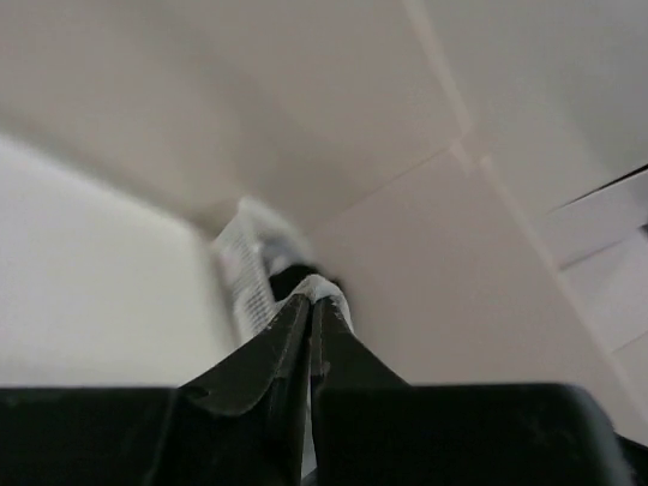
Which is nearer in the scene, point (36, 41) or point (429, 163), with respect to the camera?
point (36, 41)

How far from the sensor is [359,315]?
0.993m

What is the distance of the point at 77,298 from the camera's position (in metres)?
0.572

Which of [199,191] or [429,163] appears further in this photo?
[429,163]

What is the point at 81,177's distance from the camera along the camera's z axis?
2.242 feet

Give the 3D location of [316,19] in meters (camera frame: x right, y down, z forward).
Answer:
(-0.011, -0.303, 0.640)

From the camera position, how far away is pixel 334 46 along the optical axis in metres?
0.686

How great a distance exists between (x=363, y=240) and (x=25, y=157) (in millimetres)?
647

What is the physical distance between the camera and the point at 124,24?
56.6 cm

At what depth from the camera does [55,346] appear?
0.514 meters

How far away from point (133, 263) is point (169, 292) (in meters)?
0.072

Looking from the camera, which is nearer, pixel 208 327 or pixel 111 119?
pixel 111 119

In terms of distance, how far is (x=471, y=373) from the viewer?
84.5cm

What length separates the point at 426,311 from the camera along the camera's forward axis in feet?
3.014

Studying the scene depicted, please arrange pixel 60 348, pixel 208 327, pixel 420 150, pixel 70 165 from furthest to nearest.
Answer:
pixel 420 150 → pixel 208 327 → pixel 70 165 → pixel 60 348

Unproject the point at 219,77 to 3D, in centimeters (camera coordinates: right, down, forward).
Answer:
(-15.0, -23.6, 67.2)

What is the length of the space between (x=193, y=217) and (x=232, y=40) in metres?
0.369

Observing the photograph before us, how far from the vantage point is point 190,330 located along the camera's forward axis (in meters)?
0.724

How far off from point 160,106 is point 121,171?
14.9cm

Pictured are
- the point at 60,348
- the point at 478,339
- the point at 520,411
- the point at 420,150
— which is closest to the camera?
the point at 520,411

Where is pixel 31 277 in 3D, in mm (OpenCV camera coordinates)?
(-334, 40, 531)

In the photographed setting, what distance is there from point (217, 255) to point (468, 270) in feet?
1.588

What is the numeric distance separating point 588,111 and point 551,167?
0.192m
